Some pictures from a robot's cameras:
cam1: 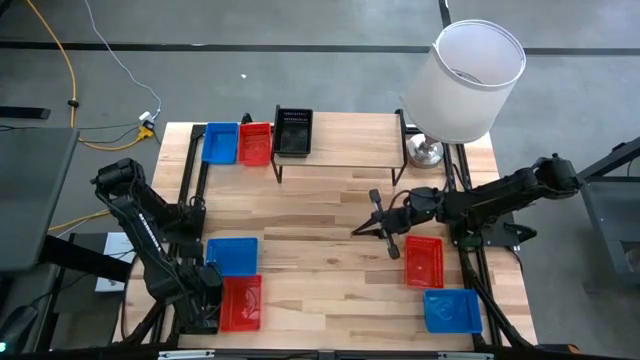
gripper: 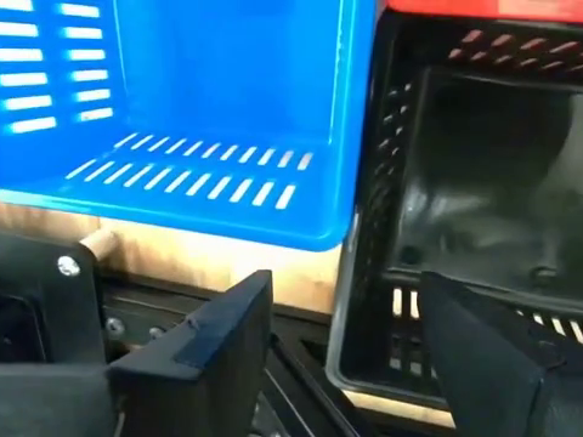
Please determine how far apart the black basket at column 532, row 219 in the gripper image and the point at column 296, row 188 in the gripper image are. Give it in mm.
approximately 97 millimetres

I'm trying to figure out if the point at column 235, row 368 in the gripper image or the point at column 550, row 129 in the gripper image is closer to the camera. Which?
the point at column 235, row 368 in the gripper image

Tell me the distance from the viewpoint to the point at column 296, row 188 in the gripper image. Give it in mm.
approximately 133 millimetres

